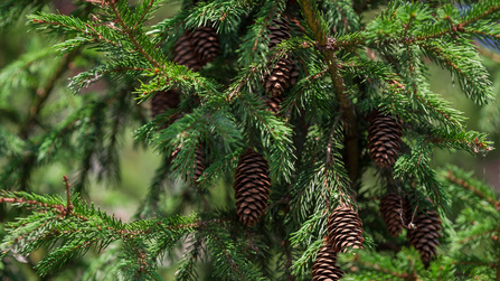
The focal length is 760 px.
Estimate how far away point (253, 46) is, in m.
0.807
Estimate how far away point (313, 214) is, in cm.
86.8
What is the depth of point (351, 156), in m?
0.954
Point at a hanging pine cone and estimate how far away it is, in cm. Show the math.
Location: (252, 187)
Edges: (250, 225), (253, 150)
Apparent size = sqrt((253 - 250)^2 + (225 - 150)^2) = 75 px
Real size: about 8.5 cm
Depth = focal length * real size / apparent size = 760 * 8.5 / 75 = 86.1 cm
